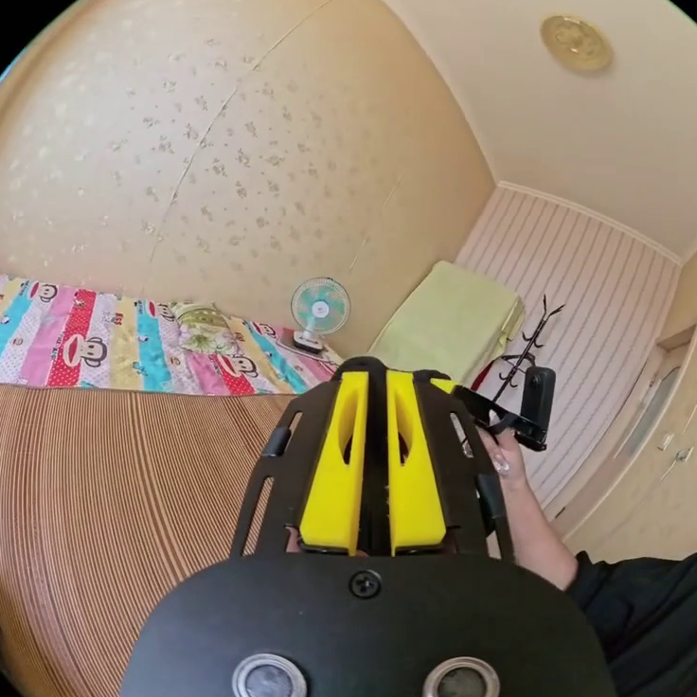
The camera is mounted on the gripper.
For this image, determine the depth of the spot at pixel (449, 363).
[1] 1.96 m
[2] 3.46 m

[1] 1.96 m

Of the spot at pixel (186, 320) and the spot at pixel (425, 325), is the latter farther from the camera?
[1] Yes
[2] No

[1] Yes

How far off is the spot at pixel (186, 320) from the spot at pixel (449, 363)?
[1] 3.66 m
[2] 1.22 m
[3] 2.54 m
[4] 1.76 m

[4] 1.76 m

